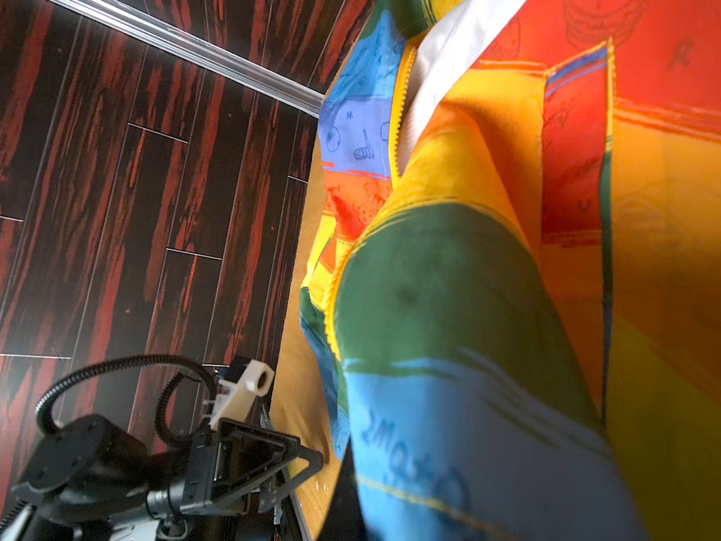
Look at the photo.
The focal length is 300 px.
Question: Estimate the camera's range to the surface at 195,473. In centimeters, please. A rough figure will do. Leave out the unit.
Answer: 28

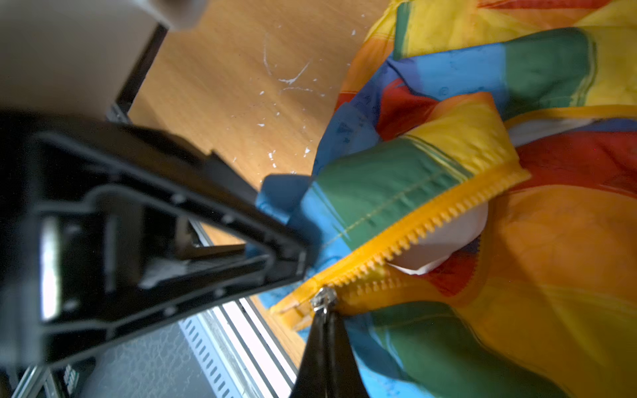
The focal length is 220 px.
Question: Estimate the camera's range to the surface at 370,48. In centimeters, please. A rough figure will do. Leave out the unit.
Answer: 26

